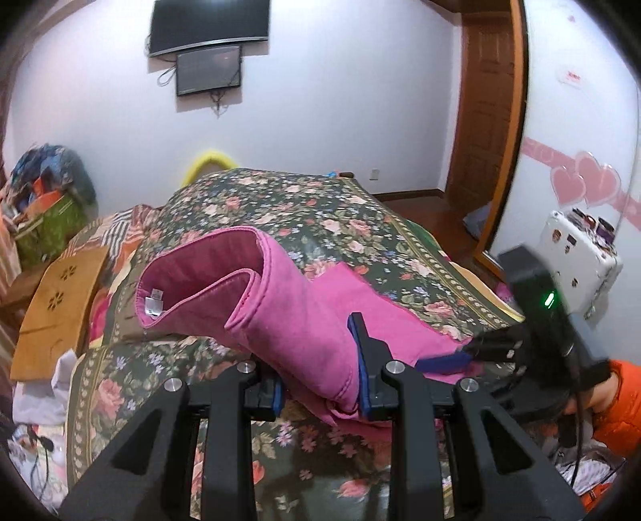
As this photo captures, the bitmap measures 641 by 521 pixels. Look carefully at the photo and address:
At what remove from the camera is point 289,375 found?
8.0 cm

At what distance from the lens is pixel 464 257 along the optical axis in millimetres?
1465

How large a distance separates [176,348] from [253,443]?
0.204 meters

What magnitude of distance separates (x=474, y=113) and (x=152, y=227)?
8.057 feet

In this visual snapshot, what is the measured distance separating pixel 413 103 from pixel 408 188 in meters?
0.826

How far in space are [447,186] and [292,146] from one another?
5.285 feet

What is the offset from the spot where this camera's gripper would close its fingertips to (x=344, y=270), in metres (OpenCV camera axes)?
(0.037, -0.015, 0.274)

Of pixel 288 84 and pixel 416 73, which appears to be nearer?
pixel 288 84

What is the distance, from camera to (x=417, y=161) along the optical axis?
2063 mm

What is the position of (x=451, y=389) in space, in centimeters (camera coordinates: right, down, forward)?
(4.4, 4.5, 6.7)

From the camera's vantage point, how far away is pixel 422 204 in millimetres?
2158

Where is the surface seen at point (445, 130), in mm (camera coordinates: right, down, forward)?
(1217, -1260, 1971)

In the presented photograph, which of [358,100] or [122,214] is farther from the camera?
[358,100]

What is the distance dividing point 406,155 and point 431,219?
0.626 m

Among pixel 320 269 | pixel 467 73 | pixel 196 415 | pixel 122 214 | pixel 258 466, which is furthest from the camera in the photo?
pixel 467 73

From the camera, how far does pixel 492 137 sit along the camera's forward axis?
5.043 feet

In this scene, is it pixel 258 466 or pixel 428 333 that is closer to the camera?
pixel 258 466

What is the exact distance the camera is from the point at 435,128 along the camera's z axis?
1.916 m

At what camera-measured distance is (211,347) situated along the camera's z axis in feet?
1.011

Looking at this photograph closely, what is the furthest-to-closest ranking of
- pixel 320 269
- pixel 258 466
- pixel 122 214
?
pixel 122 214 > pixel 320 269 > pixel 258 466

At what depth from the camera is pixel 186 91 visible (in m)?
1.012

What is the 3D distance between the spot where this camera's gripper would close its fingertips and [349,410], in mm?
55

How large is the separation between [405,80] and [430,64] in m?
0.366

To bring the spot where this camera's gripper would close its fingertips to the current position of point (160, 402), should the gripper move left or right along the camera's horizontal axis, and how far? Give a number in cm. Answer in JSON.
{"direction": "left", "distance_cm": 5.1}

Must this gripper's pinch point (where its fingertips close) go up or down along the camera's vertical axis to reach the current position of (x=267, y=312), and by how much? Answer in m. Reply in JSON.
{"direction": "up", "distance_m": 0.019}

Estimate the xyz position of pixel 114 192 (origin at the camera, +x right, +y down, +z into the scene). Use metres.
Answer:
(-1.385, -0.439, 1.167)

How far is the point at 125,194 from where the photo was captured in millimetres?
1214
